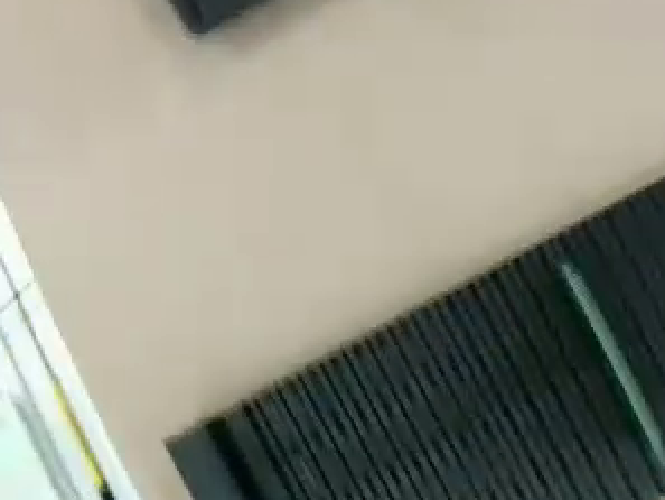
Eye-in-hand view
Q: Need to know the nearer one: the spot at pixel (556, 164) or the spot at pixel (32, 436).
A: The spot at pixel (556, 164).
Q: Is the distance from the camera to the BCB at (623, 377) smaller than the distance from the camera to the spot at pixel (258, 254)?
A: Yes.
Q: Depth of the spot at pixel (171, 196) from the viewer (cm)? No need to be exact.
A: About 54 cm.
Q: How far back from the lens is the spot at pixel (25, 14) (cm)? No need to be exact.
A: About 58 cm.
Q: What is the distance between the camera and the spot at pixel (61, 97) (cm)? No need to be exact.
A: About 56 cm.
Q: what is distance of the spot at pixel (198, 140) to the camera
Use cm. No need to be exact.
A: About 54 cm.
